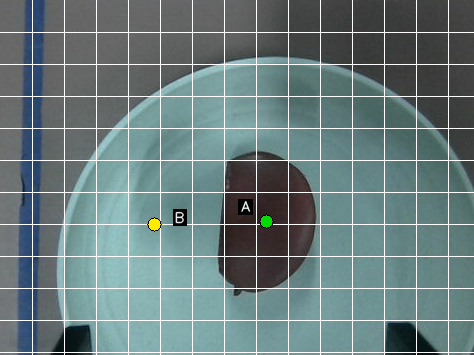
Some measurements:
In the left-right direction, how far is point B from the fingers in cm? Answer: 3.5 cm to the left
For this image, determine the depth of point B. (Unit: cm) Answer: About 24.3 cm
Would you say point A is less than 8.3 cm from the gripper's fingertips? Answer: Yes
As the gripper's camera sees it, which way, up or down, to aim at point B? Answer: Up
